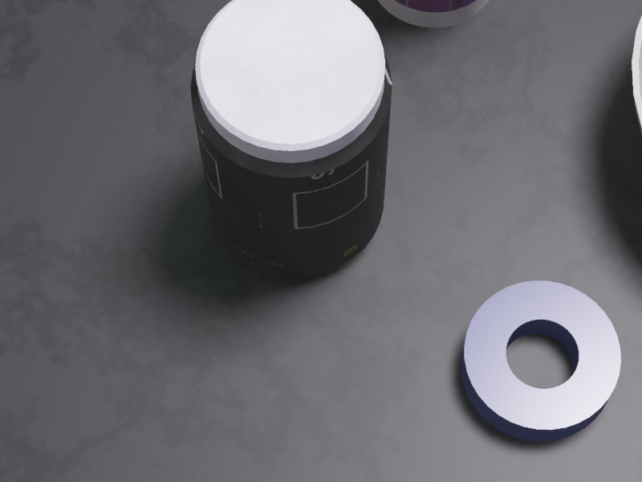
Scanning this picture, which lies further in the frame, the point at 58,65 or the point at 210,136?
the point at 58,65

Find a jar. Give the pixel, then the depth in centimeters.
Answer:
(293, 132), 65.3 centimeters

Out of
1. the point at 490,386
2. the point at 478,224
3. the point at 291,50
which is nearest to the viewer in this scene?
the point at 291,50

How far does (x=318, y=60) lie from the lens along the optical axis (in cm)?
66.4

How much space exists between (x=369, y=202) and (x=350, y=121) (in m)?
0.083

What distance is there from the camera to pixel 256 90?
2.164 feet

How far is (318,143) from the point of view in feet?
2.139

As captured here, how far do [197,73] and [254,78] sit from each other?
0.89 inches

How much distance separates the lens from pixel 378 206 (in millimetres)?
755

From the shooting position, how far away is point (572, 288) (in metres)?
0.754

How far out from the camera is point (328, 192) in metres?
0.688

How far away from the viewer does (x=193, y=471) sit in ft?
2.439

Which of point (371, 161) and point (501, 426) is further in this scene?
point (501, 426)

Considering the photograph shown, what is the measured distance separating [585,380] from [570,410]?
0.016m

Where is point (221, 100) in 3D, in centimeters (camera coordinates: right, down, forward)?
(-3.8, -5.4, 65.8)

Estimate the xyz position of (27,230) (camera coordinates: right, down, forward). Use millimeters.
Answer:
(-136, -5, 787)

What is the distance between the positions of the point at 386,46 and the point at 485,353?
16.9cm

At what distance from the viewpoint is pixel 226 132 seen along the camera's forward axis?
2.161ft
